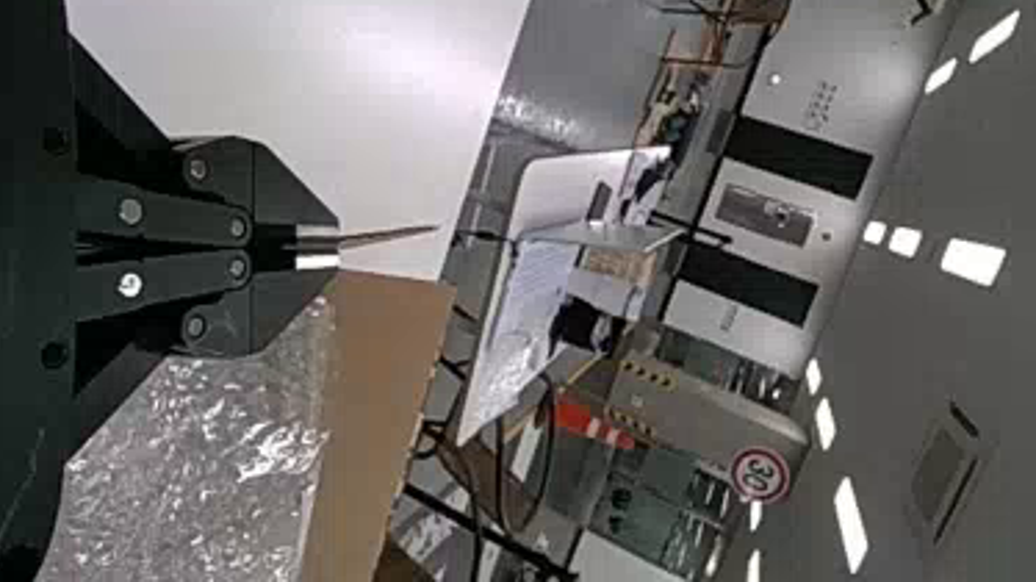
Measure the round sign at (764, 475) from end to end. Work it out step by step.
True size ≈ 41.9 cm
Endpoints: (732, 475), (788, 475)
Apparent size = 788 − 732 = 56 px
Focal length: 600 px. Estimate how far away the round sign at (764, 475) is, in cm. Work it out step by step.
Distance = focal length × true size ÷ apparent size = 600 × 41.9 ÷ 56 = 448.9 cm
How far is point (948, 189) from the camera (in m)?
6.116
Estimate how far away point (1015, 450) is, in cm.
308.9
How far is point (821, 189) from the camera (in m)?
9.653
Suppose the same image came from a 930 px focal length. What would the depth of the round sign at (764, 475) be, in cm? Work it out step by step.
Distance = focal length × true size ÷ apparent size = 930 × 41.9 ÷ 56 = 695.8 cm
